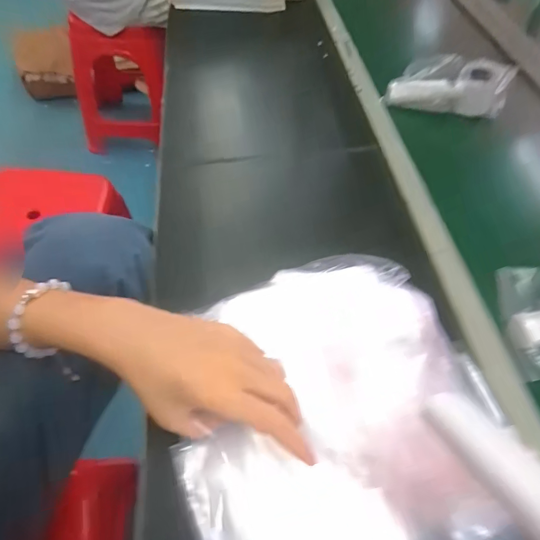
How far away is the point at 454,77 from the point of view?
0.574m

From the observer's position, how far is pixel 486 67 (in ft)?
1.873

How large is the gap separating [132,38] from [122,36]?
3.4 cm

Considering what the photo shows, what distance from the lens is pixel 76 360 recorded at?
334 millimetres

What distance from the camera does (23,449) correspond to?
14.39 inches

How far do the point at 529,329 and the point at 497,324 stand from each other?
0.113 feet

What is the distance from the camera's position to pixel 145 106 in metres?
1.564

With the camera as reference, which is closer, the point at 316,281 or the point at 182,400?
the point at 182,400

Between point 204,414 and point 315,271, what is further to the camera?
point 315,271

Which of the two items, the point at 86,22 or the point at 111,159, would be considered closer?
the point at 86,22

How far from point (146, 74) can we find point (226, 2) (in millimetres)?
788

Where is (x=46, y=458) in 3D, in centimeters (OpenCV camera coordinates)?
(-22.3, 18.8, 37.6)

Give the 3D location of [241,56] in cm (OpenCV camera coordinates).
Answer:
(-6.1, -46.1, 81.4)

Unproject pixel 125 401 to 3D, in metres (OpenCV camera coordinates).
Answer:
(-0.268, 0.244, 0.699)

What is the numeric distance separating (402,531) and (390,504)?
0.71 inches

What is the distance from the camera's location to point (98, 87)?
1312 millimetres

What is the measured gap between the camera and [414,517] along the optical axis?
28.5cm

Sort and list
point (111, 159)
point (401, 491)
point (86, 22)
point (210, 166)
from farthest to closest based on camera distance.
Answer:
1. point (111, 159)
2. point (86, 22)
3. point (210, 166)
4. point (401, 491)

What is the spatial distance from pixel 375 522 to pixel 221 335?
0.603 ft

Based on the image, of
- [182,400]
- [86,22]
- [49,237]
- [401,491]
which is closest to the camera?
[182,400]

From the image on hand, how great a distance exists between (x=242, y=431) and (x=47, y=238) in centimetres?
24.9

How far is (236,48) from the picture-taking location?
0.797 metres

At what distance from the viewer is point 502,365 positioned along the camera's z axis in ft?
1.260
